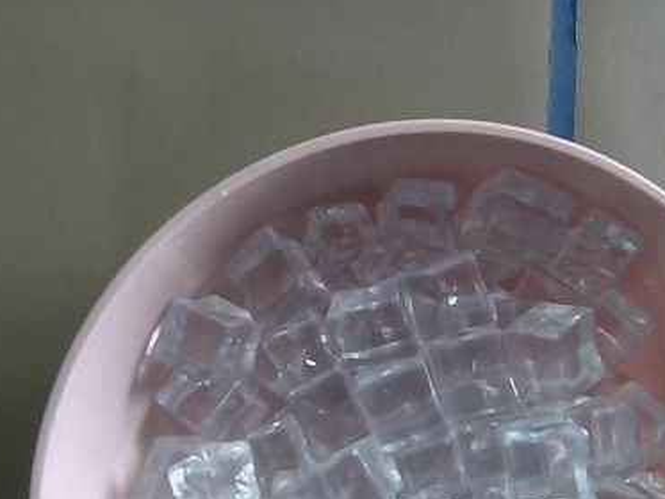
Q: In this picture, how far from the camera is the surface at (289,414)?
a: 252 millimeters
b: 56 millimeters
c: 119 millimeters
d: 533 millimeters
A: a
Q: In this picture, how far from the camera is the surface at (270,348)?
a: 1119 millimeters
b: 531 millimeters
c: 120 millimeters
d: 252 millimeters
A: d
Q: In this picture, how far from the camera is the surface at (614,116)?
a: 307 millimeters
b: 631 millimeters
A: a
